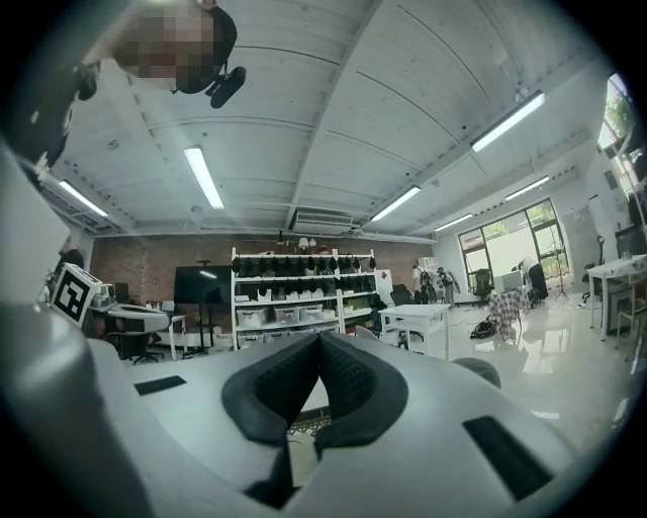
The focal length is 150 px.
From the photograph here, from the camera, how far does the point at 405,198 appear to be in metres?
2.309

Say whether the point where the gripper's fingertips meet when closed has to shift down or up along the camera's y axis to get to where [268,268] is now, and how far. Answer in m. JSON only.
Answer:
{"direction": "down", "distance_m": 0.159}

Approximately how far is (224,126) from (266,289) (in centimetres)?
248.8

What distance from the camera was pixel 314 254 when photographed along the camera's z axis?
3.076 metres

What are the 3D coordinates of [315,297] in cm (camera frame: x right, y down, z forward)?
(-9.5, 78.5, 288.7)

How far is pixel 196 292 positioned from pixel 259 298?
1.230m

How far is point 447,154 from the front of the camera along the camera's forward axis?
165.2 centimetres

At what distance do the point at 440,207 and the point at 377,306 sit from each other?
10.240 ft

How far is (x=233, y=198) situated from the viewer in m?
2.538

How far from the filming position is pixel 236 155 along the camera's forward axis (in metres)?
1.642

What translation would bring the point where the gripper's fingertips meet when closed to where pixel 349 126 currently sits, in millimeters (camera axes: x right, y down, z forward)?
(338, -1571, 1341)

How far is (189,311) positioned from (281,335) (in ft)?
6.516

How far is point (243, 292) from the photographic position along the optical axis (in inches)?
111.16

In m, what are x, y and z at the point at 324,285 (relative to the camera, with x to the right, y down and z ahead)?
(0.062, 0.563, 2.975)

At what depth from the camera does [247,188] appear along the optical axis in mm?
2346

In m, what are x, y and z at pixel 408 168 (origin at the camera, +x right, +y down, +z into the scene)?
(1.438, -1.451, 2.089)

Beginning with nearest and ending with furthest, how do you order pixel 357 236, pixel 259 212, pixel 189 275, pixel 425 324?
pixel 425 324
pixel 189 275
pixel 259 212
pixel 357 236

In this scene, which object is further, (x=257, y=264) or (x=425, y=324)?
(x=257, y=264)

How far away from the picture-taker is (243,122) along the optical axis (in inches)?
48.54

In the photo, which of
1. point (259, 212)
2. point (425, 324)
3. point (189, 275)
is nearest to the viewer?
point (425, 324)

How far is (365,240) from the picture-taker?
4.349 meters

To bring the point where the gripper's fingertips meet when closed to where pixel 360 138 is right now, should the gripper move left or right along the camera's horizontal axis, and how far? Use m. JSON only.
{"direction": "right", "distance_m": 0.503}

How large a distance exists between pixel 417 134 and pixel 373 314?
9.107 ft

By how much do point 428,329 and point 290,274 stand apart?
92.88 inches

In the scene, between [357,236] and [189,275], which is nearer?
[189,275]

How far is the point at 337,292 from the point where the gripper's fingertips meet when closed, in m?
2.994

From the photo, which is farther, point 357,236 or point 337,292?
point 357,236
